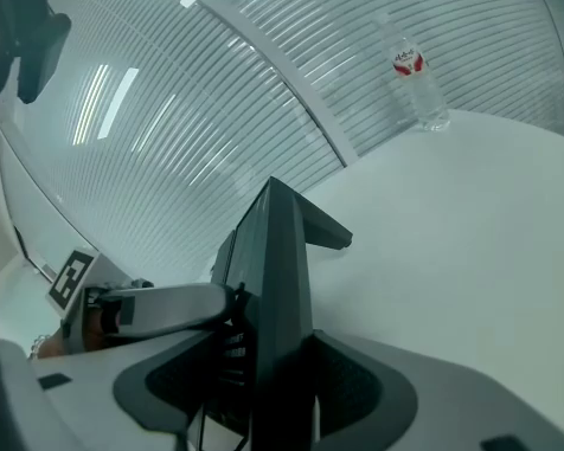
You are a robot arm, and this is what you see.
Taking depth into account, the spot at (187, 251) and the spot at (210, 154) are 37.6 cm apart.
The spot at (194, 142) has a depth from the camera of 43.1 cm.
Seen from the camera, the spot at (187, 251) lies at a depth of 62.0 cm.
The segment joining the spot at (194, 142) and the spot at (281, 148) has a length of 23.0 cm.
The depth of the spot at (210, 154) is 44.8 cm.
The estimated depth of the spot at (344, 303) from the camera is 18.8 cm.
